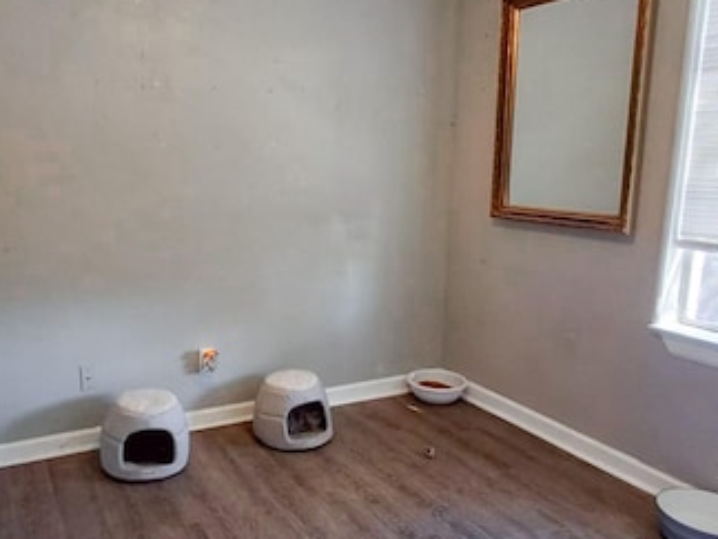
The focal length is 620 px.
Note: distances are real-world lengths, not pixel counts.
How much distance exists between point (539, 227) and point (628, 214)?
467mm

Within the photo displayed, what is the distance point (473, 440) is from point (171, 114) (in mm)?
2125

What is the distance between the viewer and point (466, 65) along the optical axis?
11.6 ft

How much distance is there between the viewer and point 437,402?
3.58 metres

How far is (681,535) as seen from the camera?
2458 mm

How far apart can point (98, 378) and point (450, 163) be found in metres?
2.24

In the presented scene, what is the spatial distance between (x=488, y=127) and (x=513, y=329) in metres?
1.06

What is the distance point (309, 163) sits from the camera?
3.18m

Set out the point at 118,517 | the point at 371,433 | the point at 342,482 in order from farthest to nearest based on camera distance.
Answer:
1. the point at 371,433
2. the point at 342,482
3. the point at 118,517

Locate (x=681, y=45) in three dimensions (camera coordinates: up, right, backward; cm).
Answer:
(86, 118, -263)

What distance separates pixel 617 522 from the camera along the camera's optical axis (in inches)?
103

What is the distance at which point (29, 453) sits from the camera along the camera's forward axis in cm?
258

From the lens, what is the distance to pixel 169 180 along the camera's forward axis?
2.76 meters

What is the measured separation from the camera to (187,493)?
97.6 inches

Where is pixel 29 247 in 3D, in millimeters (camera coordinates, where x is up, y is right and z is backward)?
(94, -1418, -2455)

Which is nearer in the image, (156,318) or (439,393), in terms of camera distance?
(156,318)

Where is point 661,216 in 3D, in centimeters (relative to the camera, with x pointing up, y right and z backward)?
(22, 116, -276)

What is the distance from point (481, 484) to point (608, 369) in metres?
0.76

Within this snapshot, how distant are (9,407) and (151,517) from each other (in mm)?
847

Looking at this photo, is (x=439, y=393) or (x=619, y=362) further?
(x=439, y=393)

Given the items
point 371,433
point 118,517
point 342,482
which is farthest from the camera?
point 371,433

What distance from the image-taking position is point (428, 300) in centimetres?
377
